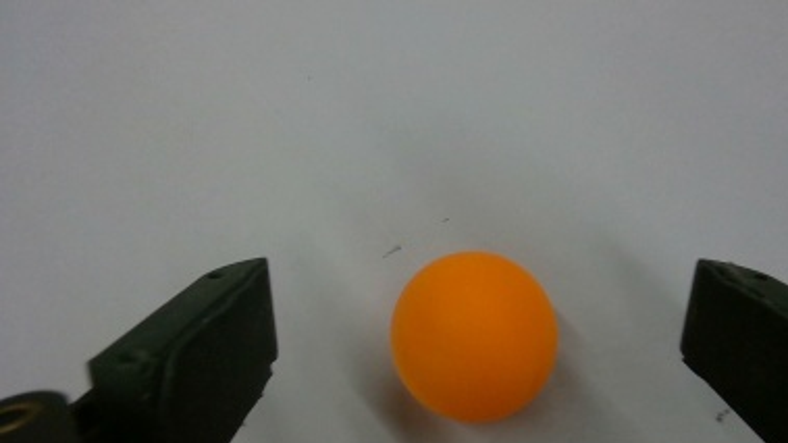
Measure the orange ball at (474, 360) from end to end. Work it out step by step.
Real size ~ 3.7 cm
Opposite edges: (474, 252), (474, 421)
Size in the image = 421 - 252 = 169 px
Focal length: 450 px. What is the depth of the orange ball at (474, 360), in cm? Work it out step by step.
Depth = focal length * real size / size in the image = 450 * 3.7 / 169 = 9.9 cm
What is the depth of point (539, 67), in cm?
16.7
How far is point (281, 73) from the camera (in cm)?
16.3
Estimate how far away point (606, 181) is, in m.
0.149
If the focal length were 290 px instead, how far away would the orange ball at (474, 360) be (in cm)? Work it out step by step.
Depth = focal length * real size / size in the image = 290 * 3.7 / 169 = 6.3 cm
